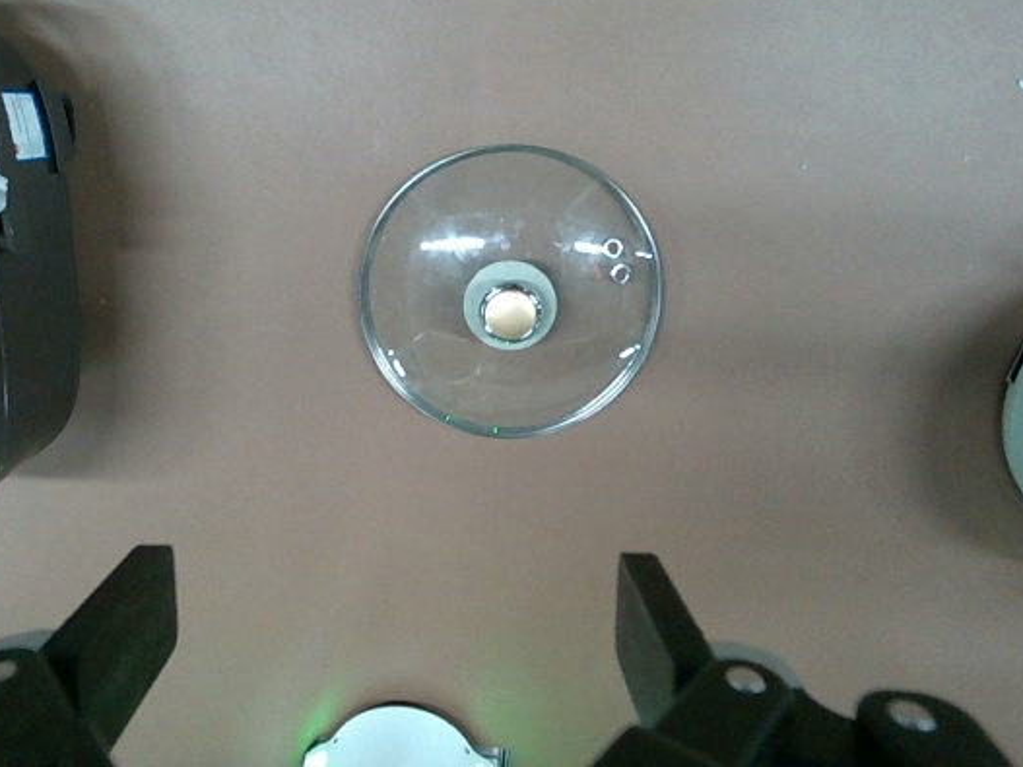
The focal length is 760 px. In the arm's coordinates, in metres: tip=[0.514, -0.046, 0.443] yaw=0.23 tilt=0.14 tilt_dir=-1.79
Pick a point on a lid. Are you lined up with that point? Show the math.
Lid: pixel (513, 290)
Spot straight below the gripper: (467, 265)
Error right in the image: about 0.035 m
Error up in the image: about -0.011 m
Image right, in the arm's axes = (cos(yaw), sin(yaw)) = (cos(0.23), sin(0.23)) = (0.974, 0.228)
Image up, in the arm's axes = (-sin(yaw), cos(yaw)) = (-0.228, 0.974)
Move = error right * image right + error up * image up = 0.035 * (0.974, 0.228) + (-0.011) * (-0.228, 0.974) = (0.037, -0.003) m
New position = tip + move = (0.514, -0.046) + (0.037, -0.003) = (0.551, -0.049) m
Length of the move = sqrt(0.037^2 + (-0.003)^2) = 0.037 m
Lined up (within 0.02 m)? 0.037 >= 0.02, so no
